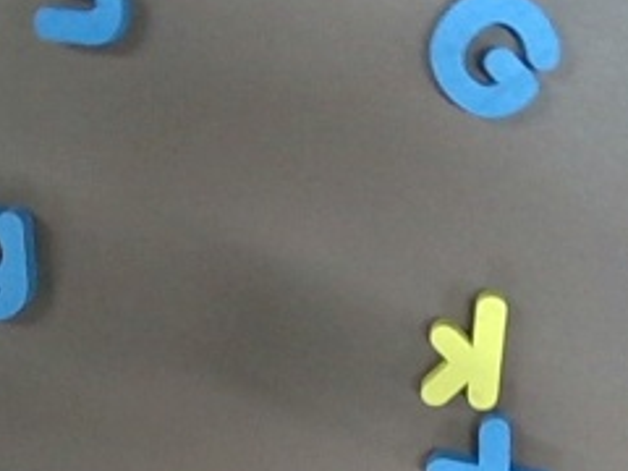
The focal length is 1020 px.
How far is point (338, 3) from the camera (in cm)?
26.8
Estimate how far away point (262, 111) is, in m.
0.28
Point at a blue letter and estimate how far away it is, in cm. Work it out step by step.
Location: (508, 85)
Opposite edges: (455, 103), (527, 0)
Span in the image = sqrt((527 - 455)^2 + (103 - 0)^2) = 126 px
Real span: about 3.1 cm
Distance = focal length * real span / span in the image = 1020 * 3.1 / 126 = 25.1 cm
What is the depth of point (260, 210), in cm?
28.7
